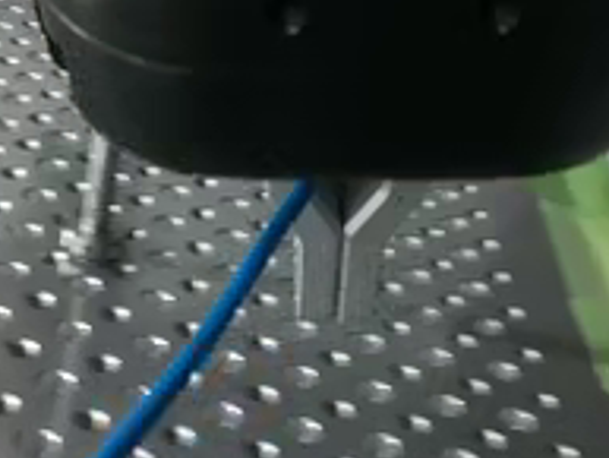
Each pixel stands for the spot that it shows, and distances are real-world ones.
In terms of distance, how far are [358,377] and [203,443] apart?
5.3 cm

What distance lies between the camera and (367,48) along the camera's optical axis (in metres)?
0.09

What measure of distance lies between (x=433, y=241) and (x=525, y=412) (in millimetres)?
82

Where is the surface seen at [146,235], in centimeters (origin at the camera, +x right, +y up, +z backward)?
(-4.7, -0.2, -28.6)

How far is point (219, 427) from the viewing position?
22.5 centimetres

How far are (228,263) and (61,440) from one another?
90mm

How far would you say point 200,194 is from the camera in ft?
1.03

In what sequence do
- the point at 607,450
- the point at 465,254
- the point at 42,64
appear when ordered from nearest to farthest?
the point at 607,450
the point at 465,254
the point at 42,64

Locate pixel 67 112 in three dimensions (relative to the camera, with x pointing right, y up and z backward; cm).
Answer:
(-8.5, 4.2, -34.2)

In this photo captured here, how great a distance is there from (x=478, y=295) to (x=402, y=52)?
0.767ft

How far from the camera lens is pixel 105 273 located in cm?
26.5

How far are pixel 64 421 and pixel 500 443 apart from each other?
11.1cm

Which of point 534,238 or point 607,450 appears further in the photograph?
point 534,238

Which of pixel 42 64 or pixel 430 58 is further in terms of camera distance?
pixel 42 64

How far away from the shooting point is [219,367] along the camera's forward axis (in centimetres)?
24.3

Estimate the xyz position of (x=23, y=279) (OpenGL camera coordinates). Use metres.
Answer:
(-0.075, -0.013, -0.252)

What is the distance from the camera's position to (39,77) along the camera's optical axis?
35.8 centimetres

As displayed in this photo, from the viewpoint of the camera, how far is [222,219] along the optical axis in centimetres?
30.4

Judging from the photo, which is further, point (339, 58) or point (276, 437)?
point (276, 437)

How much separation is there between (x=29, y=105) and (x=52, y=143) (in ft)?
0.09

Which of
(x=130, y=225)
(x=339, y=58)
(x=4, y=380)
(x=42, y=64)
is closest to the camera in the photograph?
(x=339, y=58)

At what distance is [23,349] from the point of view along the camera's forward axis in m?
0.23

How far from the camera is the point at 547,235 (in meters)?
0.35
